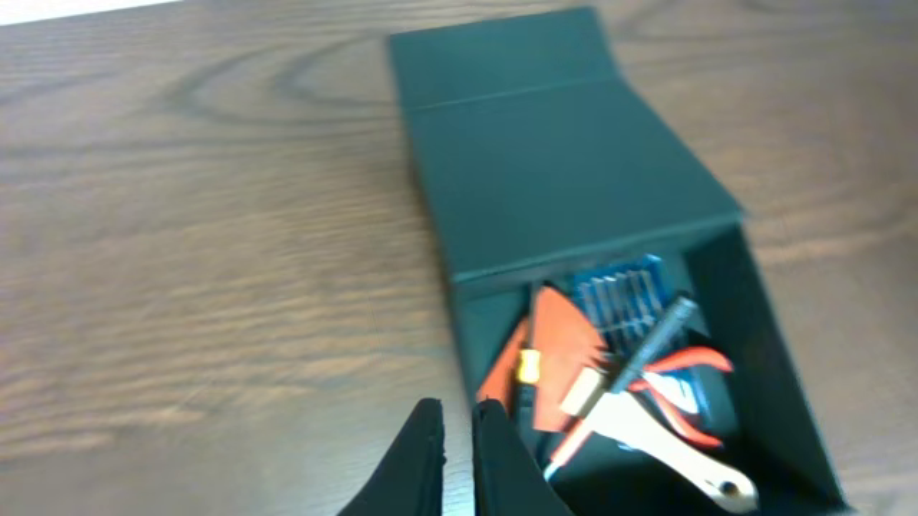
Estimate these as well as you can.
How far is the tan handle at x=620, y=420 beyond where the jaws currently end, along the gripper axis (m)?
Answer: 0.160 metres.
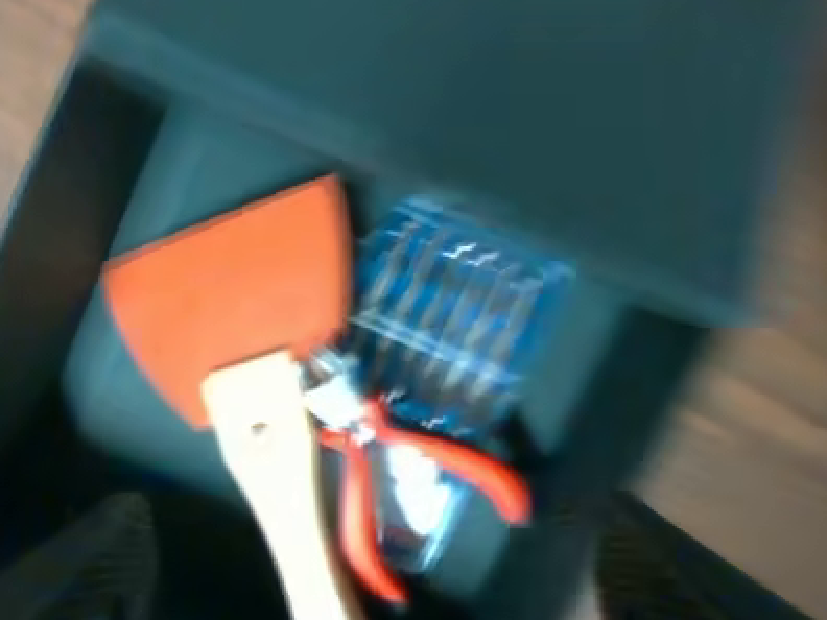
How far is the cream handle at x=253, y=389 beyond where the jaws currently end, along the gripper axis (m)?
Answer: 0.138 metres.
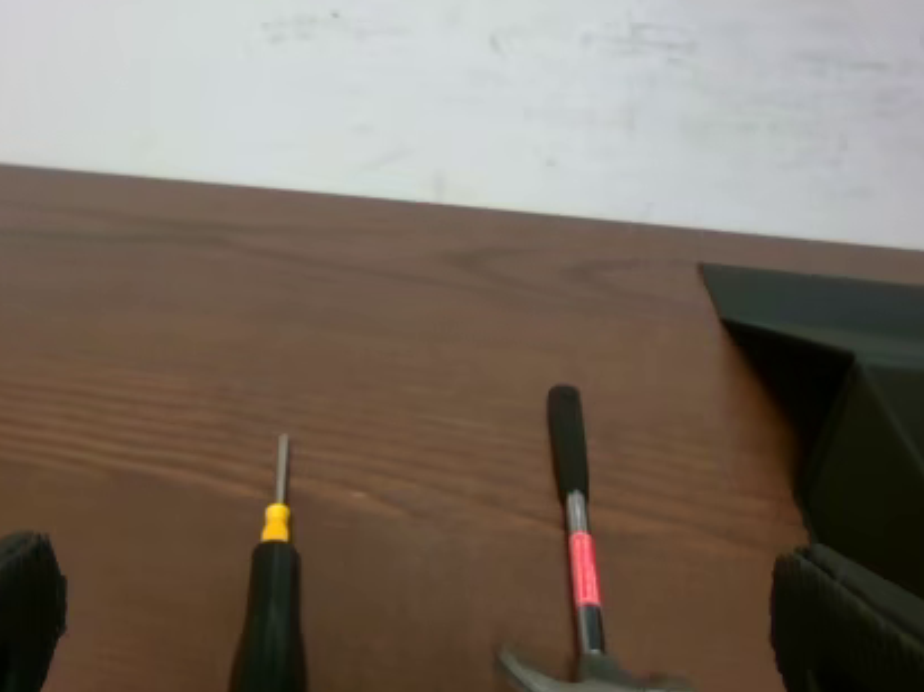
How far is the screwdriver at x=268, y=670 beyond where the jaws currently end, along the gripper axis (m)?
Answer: 0.095 metres.
